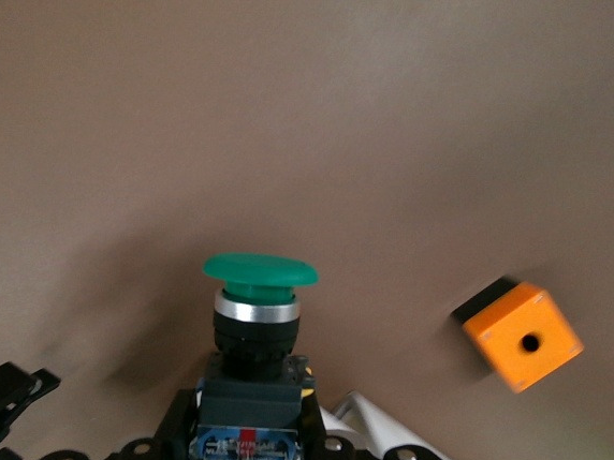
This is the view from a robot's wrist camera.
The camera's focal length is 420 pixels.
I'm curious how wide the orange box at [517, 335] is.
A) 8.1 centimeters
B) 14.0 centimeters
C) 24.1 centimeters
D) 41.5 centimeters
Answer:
A) 8.1 centimeters
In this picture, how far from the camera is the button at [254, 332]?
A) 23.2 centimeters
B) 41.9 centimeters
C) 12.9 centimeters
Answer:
C) 12.9 centimeters
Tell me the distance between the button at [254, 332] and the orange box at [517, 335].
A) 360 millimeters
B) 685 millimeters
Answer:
A) 360 millimeters
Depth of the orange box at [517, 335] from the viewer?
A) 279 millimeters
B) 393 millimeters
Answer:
B) 393 millimeters
